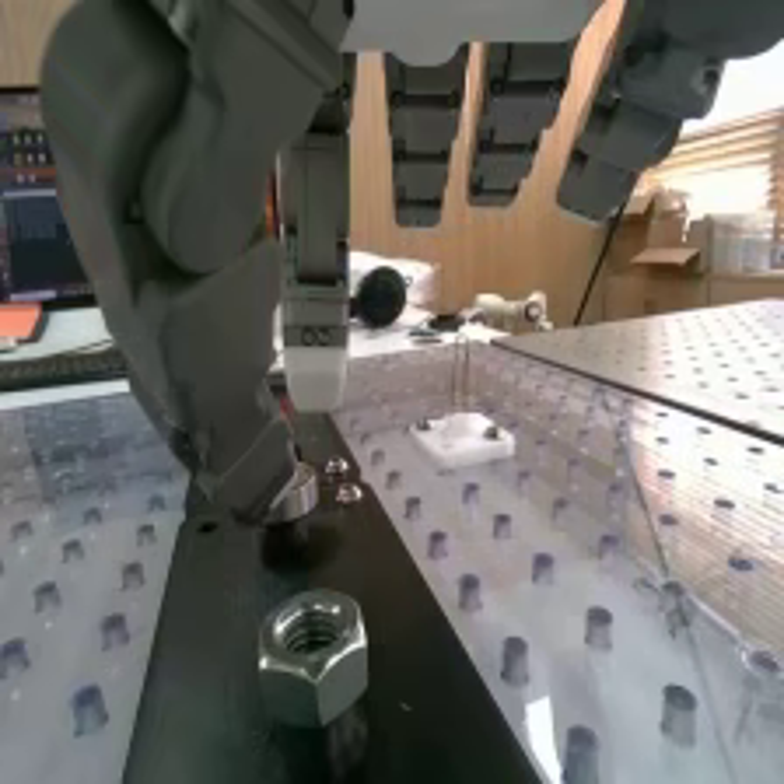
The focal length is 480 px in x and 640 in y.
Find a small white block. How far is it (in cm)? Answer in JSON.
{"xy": [463, 439], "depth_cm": 22.0}
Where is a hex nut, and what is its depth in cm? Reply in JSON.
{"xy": [316, 656], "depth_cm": 7.9}
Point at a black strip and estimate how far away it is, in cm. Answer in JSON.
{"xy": [411, 638], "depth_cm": 10.9}
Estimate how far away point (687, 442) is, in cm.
21.5
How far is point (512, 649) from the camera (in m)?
0.116
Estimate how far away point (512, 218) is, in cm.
290.6
